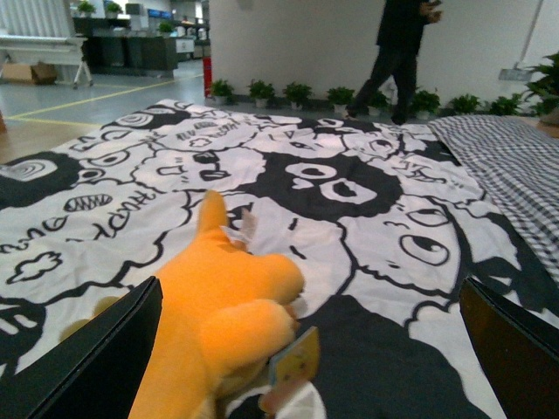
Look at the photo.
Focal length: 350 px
Does the gap between the lens and the plush @ column 219, row 324 exceed 0.6 metres? Format: JSON
Answer:
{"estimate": false}
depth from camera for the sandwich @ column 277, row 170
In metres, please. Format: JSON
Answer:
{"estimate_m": null}
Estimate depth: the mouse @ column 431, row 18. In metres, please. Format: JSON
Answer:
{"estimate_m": null}
